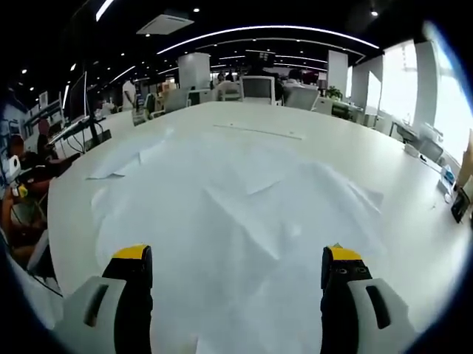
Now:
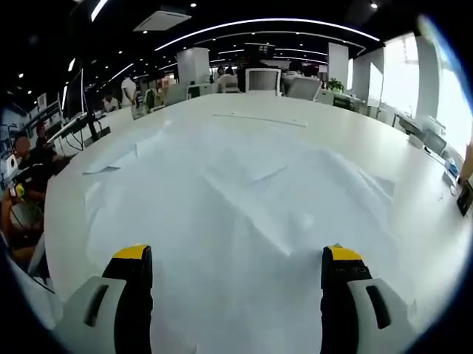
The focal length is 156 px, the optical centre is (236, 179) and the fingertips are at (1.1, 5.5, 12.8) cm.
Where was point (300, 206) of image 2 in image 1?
[291, 217]
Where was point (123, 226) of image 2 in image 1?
[128, 231]
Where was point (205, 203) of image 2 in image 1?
[205, 212]
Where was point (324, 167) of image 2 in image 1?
[315, 181]
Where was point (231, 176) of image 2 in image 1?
[229, 188]
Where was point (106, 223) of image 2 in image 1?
[112, 228]
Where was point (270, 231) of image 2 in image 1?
[264, 240]
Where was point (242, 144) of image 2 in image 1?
[239, 156]
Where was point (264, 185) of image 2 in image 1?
[260, 197]
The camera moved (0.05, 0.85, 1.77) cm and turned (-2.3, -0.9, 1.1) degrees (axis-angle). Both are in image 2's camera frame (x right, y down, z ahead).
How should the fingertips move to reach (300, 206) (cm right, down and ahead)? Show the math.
In image 1: (291, 217)
Lens distortion: small
Without the rotation = (291, 217) rotated by (2.3, 0.9, -1.1) degrees = (294, 210)
Parallax in x = 294 - 300 = -6 px, too small to triangulate
Depth ≈ 15.3 cm
Right of the camera ≈ 6.7 cm
Down from the camera ≈ 2.9 cm
From the fingertips = (right, down, depth) - fingertips = (6.7, 2.9, 15.3) - (1.1, 5.5, 12.8) = (5.6, -2.6, 2.5) cm
Between the fingers? no
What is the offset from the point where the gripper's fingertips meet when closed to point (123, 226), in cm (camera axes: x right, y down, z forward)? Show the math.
In image 1: (128, 231)
Lens distortion: too large to triangulate
Depth ≈ 13.7 cm
Right of the camera ≈ -13.0 cm
Down from the camera ≈ 5.4 cm
From the fingertips = (right, down, depth) - fingertips = (-13.0, 5.4, 13.7) - (1.1, 5.5, 12.8) = (-14.1, -0.1, 0.9) cm
Between the fingers? no
